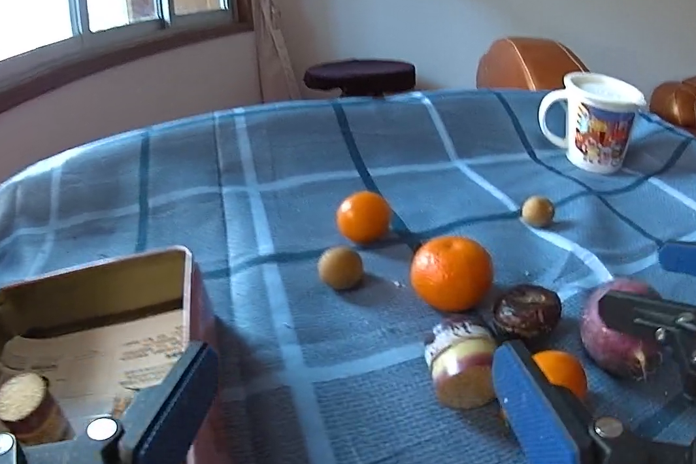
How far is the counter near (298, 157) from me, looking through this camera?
37.3 cm.
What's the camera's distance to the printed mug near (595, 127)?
36.1 cm.
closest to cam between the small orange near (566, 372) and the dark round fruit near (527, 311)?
The small orange.
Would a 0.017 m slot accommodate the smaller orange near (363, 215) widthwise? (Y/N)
N.
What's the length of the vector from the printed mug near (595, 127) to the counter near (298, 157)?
31.5 cm.
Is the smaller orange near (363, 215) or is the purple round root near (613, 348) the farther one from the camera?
The smaller orange.
